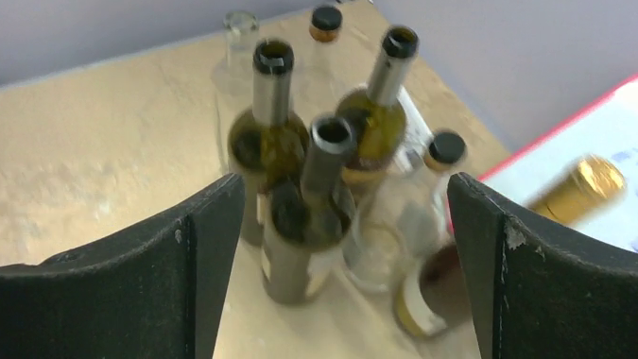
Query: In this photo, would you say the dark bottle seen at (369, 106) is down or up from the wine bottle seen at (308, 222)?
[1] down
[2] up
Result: [2]
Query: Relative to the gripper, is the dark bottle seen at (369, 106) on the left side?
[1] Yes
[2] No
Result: [2]
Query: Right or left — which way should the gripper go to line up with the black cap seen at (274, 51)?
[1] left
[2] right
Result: [1]
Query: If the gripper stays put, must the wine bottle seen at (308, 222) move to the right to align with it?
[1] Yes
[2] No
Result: [1]
